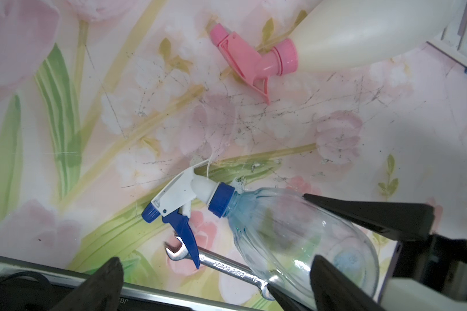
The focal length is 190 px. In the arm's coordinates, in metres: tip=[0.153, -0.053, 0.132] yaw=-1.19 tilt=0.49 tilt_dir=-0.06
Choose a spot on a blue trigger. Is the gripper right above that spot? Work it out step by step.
Blue trigger: at (178, 221)
Where the gripper would land: (192, 203)
Offset right in the image ≈ -0.016 m
Offset up in the image ≈ -0.011 m
Image right, in the arm's axes = (cos(yaw), sin(yaw)) = (cos(-1.19), sin(-1.19)) = (0.372, -0.928)
Image up, in the arm's axes = (-sin(yaw), cos(yaw)) = (0.928, 0.372)
Move = offset right × image right + offset up × image up = -0.016 × (0.372, -0.928) + (-0.011) × (0.928, 0.372) = (-0.016, 0.011) m
New position = tip + move = (0.153, -0.053) + (-0.016, 0.011) = (0.137, -0.042) m
Length of the move = √((-0.016)² + 0.011²) = 0.019 m
Lined up (within 0.02 m)? 0.019 < 0.02, so yes
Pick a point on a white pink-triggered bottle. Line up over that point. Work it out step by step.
White pink-triggered bottle: at (365, 25)
Where the gripper would land: (192, 203)
Offset right in the image ≈ 0.142 m
Offset up in the image ≈ 0.154 m
Image right, in the arm's axes = (cos(yaw), sin(yaw)) = (cos(-1.19), sin(-1.19)) = (0.372, -0.928)
Image up, in the arm's axes = (-sin(yaw), cos(yaw)) = (0.928, 0.372)
Move = offset right × image right + offset up × image up = 0.142 × (0.372, -0.928) + 0.154 × (0.928, 0.372) = (0.196, -0.074) m
New position = tip + move = (0.153, -0.053) + (0.196, -0.074) = (0.349, -0.127) m
Length of the move = √(0.196² + (-0.074)²) = 0.210 m
Lined up already (within 0.02 m)? 0.210 ≥ 0.02, so no
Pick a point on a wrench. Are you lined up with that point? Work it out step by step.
Wrench: at (213, 260)
Where the gripper would land: (192, 203)
Offset right in the image ≈ 0.022 m
Offset up in the image ≈ -0.061 m
Image right, in the arm's axes = (cos(yaw), sin(yaw)) = (cos(-1.19), sin(-1.19)) = (0.372, -0.928)
Image up, in the arm's axes = (-sin(yaw), cos(yaw)) = (0.928, 0.372)
Move = offset right × image right + offset up × image up = 0.022 × (0.372, -0.928) + (-0.061) × (0.928, 0.372) = (-0.048, -0.043) m
New position = tip + move = (0.153, -0.053) + (-0.048, -0.043) = (0.105, -0.096) m
Length of the move = √((-0.048)² + (-0.043)²) = 0.064 m
Lined up (within 0.02 m)? 0.064 ≥ 0.02, so no
